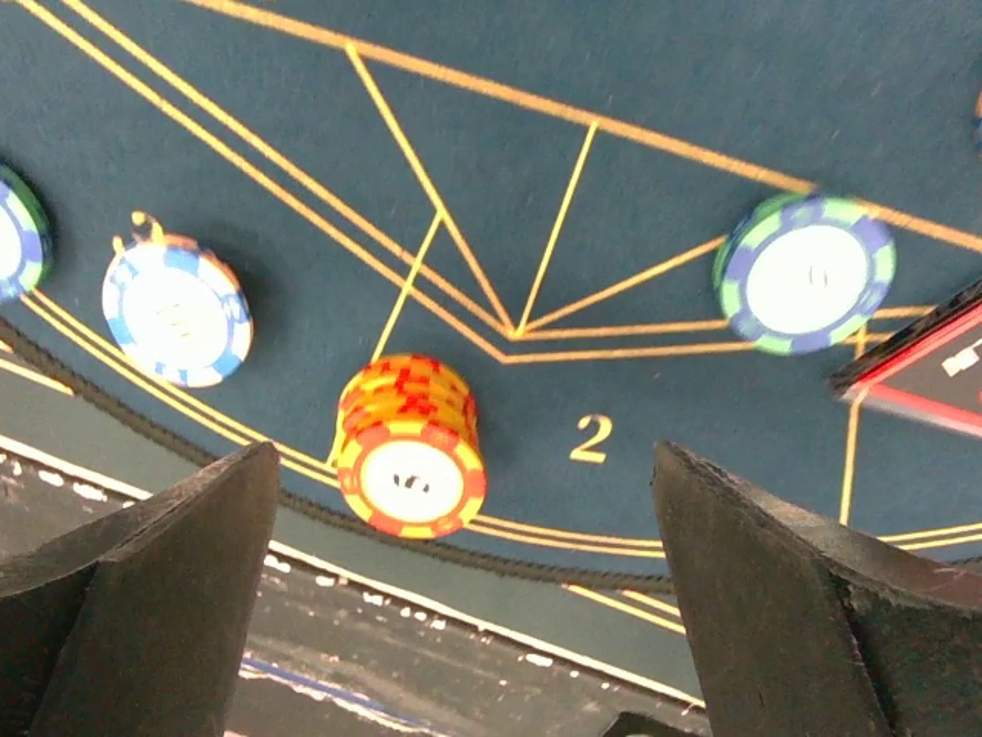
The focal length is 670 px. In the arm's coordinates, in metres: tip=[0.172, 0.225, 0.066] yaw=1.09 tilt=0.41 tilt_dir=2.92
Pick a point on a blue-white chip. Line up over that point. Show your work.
Blue-white chip: pixel (174, 306)
Where the gripper would land: (476, 424)
Gap right in the picture ≈ -0.079 m
Gap up in the picture ≈ 0.030 m
Picture right, in the arm's axes = (cos(yaw), sin(yaw)) = (cos(1.09), sin(1.09)) = (0.462, 0.887)
Picture up, in the arm's axes = (-sin(yaw), cos(yaw)) = (-0.887, 0.462)
Move = gap right * picture right + gap up * picture up = -0.079 * (0.462, 0.887) + 0.030 * (-0.887, 0.462) = (-0.063, -0.056) m
Target = tip + move = (0.172, 0.225) + (-0.063, -0.056) = (0.109, 0.169) m
Length of the move = sqrt((-0.063)^2 + (-0.056)^2) = 0.084 m
Lined up already (within 0.02 m)? 0.084 >= 0.02, so no
